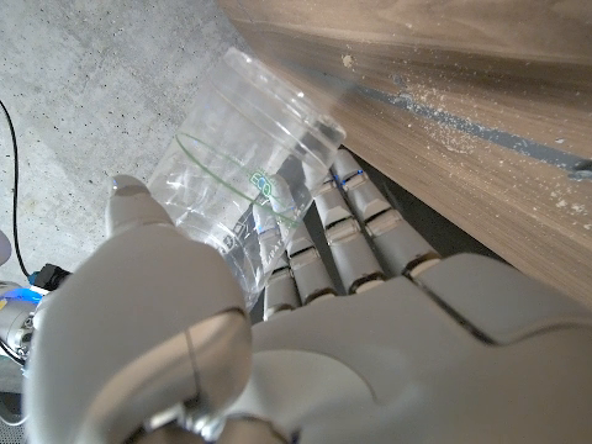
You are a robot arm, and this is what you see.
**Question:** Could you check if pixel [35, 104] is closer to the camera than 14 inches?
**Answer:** No

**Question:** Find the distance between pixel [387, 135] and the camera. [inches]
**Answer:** 16.4 inches

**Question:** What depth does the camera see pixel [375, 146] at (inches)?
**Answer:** 20.2 inches

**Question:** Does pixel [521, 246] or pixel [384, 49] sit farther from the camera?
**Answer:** Pixel [521, 246]

